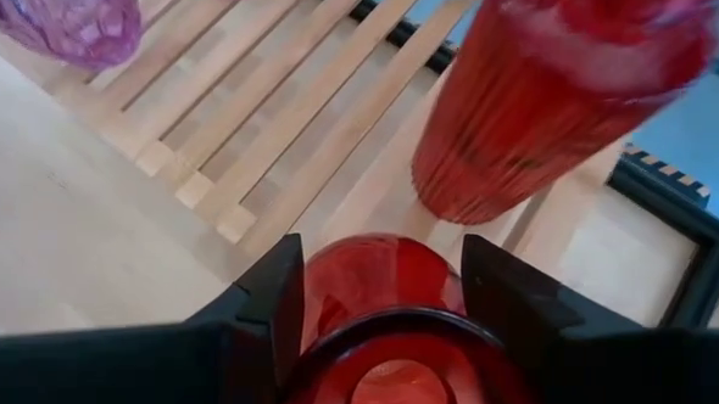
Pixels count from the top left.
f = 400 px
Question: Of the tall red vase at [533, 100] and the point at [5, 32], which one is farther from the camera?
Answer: Depth comparison of the point at [5, 32] and the tall red vase at [533, 100]: the farther is the point at [5, 32].

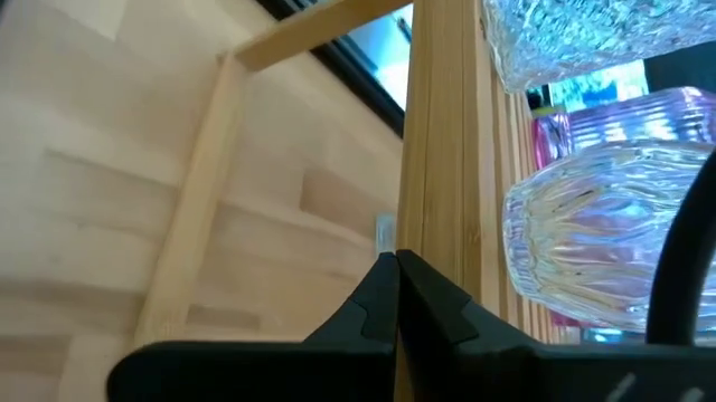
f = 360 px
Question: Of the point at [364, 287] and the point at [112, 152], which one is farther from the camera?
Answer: Depth comparison of the point at [112, 152] and the point at [364, 287]: the farther is the point at [112, 152].

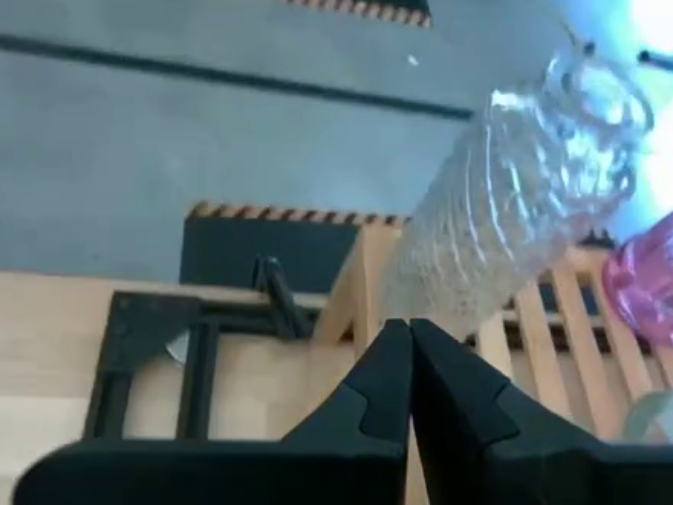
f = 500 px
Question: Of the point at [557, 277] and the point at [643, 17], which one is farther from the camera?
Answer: Depth comparison of the point at [643, 17] and the point at [557, 277]: the farther is the point at [643, 17].

